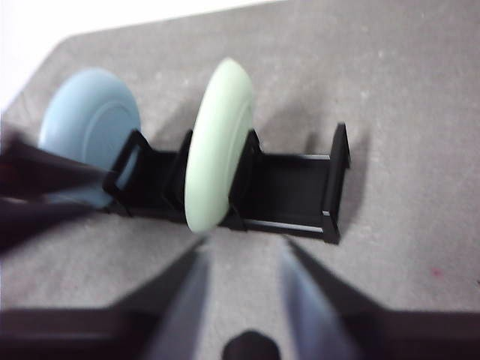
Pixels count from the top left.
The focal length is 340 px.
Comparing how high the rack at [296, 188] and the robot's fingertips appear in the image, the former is higher.
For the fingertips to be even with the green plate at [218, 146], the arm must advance 8 inches.
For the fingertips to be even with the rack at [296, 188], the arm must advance 12 inches.
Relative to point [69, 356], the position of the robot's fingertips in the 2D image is higher.
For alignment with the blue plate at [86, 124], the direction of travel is left.
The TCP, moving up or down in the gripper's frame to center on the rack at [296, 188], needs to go 4 inches down.
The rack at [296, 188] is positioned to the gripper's right.
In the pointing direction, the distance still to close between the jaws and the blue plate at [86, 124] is 12 inches.
